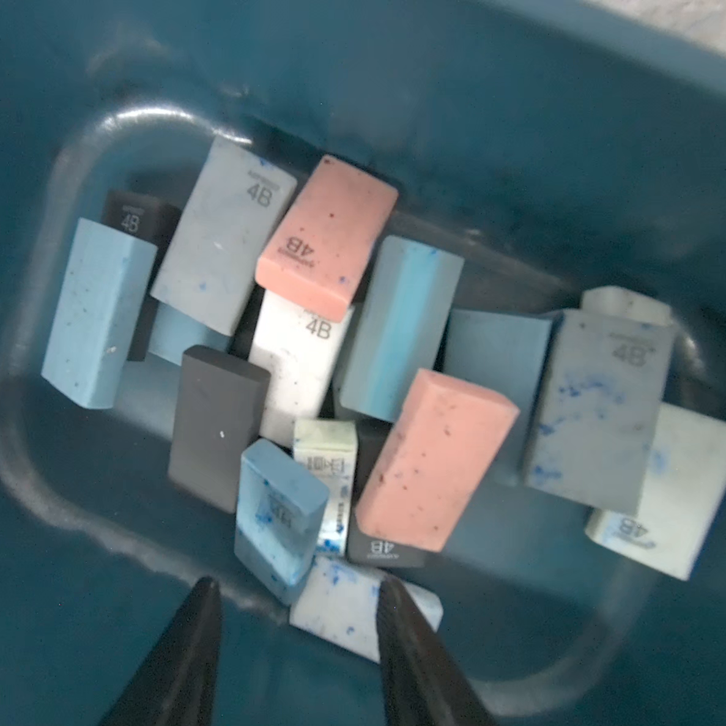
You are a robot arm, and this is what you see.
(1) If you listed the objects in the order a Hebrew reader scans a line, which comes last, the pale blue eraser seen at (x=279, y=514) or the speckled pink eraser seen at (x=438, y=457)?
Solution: the pale blue eraser
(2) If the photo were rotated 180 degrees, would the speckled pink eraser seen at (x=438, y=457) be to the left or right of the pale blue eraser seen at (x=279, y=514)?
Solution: left
